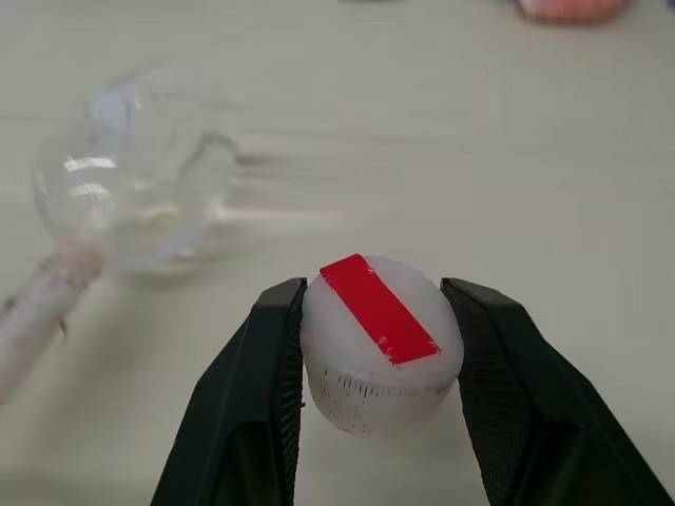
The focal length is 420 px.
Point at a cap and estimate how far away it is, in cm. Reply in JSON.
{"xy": [380, 342], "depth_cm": 7.5}
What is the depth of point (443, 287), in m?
0.095
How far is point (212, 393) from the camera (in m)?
0.063
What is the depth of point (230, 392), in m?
0.062
